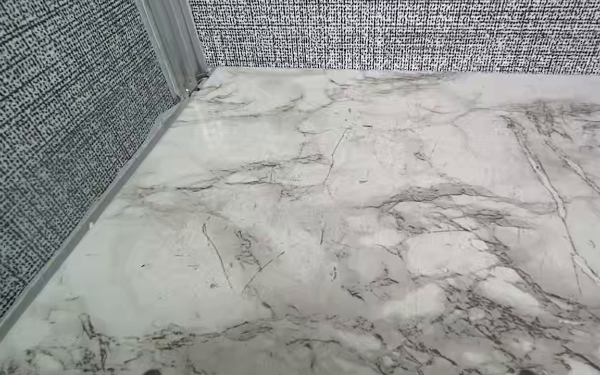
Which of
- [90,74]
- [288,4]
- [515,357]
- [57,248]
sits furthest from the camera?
[288,4]

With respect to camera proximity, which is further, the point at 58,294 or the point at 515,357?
the point at 58,294

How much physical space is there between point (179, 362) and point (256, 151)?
17.7 cm

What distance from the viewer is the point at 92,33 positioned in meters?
0.38

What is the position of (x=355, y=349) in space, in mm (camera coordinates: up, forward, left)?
(-85, 192, -32)

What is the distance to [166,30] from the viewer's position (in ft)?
1.48

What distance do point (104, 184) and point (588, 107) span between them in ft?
1.63

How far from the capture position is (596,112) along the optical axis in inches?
12.12

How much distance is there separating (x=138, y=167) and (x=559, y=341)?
1.108 ft

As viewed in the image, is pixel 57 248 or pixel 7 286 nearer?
pixel 7 286

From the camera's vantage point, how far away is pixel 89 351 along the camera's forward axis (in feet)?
0.70

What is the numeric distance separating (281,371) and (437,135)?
0.753ft

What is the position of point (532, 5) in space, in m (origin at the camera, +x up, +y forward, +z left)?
(0.190, 0.368, -0.262)

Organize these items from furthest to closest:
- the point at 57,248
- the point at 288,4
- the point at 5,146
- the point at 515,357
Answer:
1. the point at 288,4
2. the point at 57,248
3. the point at 5,146
4. the point at 515,357

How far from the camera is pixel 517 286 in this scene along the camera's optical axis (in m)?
0.20

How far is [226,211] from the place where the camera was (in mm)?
278

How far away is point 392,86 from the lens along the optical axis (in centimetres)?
38.0

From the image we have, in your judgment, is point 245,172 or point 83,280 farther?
point 245,172

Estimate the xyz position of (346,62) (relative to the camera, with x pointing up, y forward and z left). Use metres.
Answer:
(0.152, 0.451, -0.063)

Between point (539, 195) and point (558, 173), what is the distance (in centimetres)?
3.3

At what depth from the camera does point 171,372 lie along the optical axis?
19.9 cm

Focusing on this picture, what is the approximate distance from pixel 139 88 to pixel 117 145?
0.07 m

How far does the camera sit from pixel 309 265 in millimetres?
234
